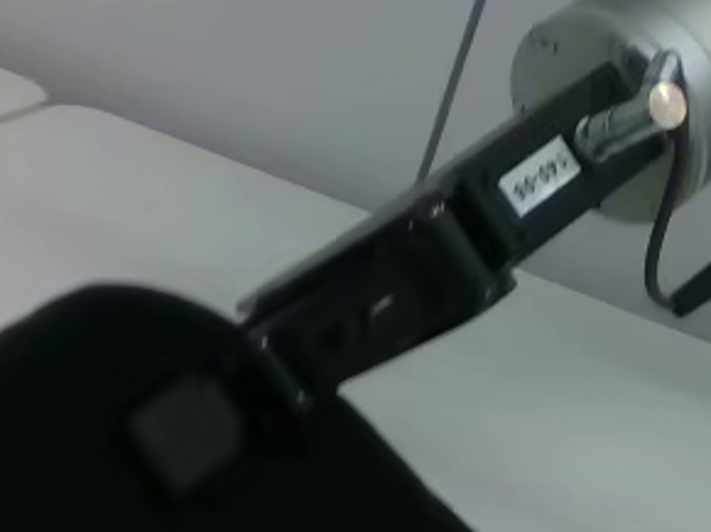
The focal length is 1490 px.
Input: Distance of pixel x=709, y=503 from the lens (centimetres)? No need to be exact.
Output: About 61 centimetres
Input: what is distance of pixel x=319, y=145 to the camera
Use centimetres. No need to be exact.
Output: About 85 centimetres
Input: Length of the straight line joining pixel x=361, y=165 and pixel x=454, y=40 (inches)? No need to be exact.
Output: About 4 inches
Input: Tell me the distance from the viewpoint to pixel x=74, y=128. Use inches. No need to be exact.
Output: About 32 inches
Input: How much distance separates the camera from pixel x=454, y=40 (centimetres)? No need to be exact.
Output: About 82 centimetres
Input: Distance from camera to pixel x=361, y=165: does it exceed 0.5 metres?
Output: Yep
